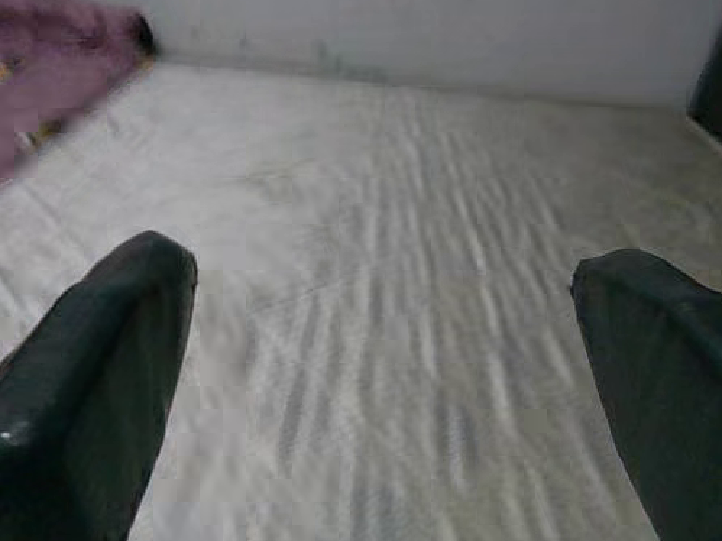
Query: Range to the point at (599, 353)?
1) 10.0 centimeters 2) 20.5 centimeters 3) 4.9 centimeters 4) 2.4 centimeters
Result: 1
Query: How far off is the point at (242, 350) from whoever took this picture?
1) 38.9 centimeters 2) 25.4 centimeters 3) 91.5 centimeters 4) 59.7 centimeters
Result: 4
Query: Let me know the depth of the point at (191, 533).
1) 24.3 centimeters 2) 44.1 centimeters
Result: 2
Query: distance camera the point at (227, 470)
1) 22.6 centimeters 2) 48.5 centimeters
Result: 2
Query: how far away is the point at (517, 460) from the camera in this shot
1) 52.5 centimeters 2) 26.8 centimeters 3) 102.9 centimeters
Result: 1
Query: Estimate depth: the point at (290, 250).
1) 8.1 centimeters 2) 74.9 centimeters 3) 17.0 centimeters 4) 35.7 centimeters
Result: 2
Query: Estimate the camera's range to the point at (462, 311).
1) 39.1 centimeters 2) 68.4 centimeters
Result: 2
